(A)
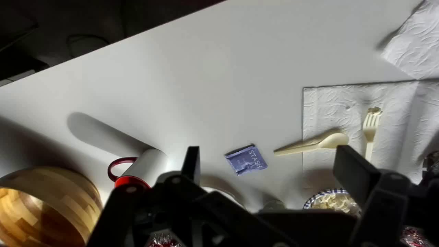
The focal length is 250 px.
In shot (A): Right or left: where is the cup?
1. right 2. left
2

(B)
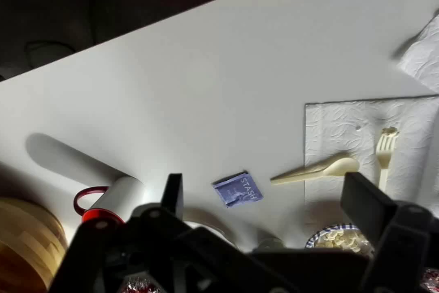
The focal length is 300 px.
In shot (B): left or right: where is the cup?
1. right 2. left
2

